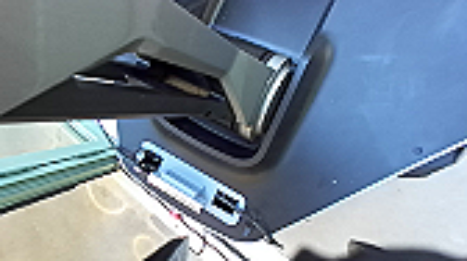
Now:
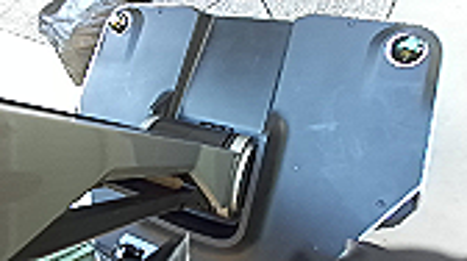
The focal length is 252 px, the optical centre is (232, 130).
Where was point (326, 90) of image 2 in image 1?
[390, 15]
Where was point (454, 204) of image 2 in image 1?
out of view
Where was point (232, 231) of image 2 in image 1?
[251, 154]
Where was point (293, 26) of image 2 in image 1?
out of view
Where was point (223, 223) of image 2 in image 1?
[243, 145]
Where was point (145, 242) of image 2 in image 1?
[164, 151]
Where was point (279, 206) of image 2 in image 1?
[304, 137]
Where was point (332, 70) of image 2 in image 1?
out of view
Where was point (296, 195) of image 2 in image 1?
[324, 129]
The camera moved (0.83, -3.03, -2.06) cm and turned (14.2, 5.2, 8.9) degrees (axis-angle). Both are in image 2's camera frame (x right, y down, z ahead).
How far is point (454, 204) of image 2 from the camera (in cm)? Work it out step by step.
Match in image 1: out of view, so can't triangulate
Estimated depth ~ 56.6 cm
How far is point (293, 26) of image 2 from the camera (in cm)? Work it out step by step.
Match in image 1: out of view, so can't triangulate
Estimated depth ~ 46.0 cm
